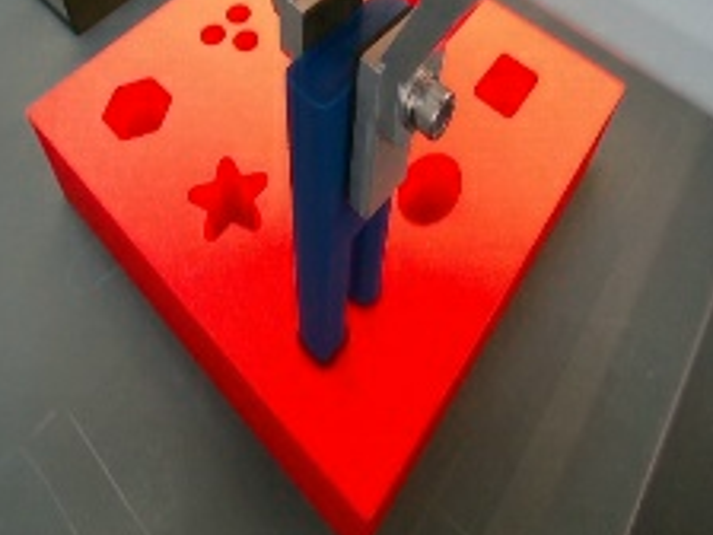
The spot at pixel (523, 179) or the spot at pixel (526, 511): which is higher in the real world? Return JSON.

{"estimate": "spot at pixel (523, 179)"}

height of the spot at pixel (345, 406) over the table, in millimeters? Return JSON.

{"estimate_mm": 49}

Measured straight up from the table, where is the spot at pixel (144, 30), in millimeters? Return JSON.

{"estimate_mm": 50}

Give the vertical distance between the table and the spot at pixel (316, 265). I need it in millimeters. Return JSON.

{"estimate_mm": 98}

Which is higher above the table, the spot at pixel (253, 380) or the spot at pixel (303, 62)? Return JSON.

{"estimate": "spot at pixel (303, 62)"}

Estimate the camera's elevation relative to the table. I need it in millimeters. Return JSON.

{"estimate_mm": 227}

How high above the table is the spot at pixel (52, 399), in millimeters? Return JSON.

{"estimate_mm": 0}

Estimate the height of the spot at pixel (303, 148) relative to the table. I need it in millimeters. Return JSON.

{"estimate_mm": 133}

